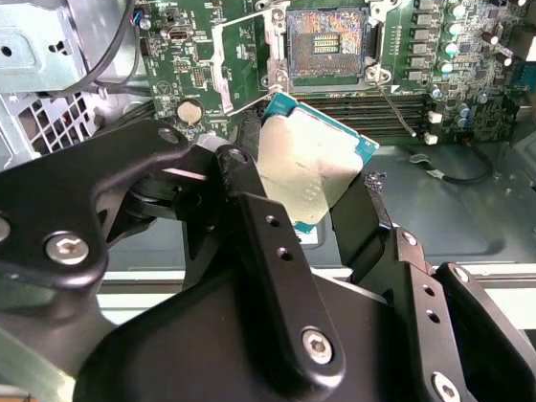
If an object sitting exactly at the photo's centre swapped places with the green motherboard located at [437, 32], which way would the green motherboard located at [437, 32] move, right or left? Answer: left
In a 1x2 grid whose cells are indexed by decreasing x, which cell contains the green motherboard located at [437, 32], column 1 or column 0? Answer: column 0
